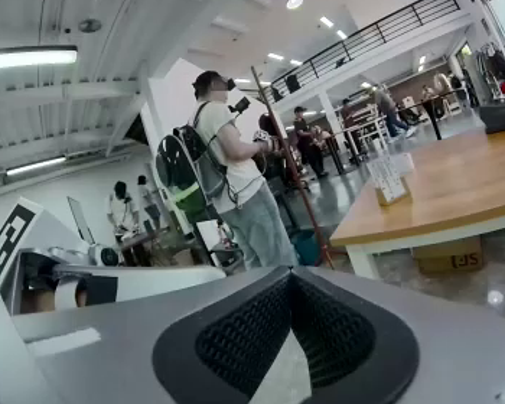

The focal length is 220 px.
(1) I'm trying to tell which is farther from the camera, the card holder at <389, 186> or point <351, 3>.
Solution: Point <351, 3>, by depth.
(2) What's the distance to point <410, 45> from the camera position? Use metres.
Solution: Roughly 3.86 m from the viewpoint.
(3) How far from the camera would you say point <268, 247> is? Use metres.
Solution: I'd say 1.31 m.
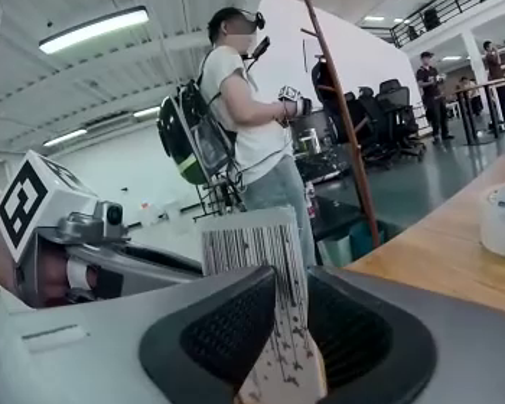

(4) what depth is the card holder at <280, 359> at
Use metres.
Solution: That's 0.14 m.
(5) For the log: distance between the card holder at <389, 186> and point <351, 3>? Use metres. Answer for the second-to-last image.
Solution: ~7.10 m
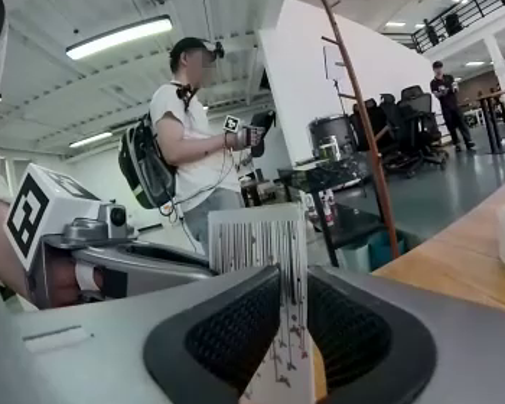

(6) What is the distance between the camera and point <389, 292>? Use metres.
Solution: Depth: 0.07 m.
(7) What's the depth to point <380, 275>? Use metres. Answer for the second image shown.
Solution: Close to 0.27 m.
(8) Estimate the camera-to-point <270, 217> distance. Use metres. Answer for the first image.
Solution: That's 1.30 m.
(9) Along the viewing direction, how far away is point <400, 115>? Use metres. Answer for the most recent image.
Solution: Estimated at 2.23 m.
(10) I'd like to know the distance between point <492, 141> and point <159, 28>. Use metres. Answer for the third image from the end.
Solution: Around 3.00 m, point to point.
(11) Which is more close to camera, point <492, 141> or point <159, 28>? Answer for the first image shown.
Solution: I'd say point <492, 141>.
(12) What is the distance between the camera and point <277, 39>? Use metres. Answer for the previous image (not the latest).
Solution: Maybe 2.41 m.
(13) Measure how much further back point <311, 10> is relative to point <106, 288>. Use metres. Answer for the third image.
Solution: About 2.37 m further away.
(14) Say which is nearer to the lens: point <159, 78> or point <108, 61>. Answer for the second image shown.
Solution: Point <108, 61>, I think.
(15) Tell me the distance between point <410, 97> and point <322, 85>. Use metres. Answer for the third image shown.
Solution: About 1.22 m, straight-line.
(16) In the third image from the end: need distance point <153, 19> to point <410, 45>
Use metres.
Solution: I'd say 6.07 m.
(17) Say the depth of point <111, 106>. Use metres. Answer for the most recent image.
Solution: I'd say 3.79 m.
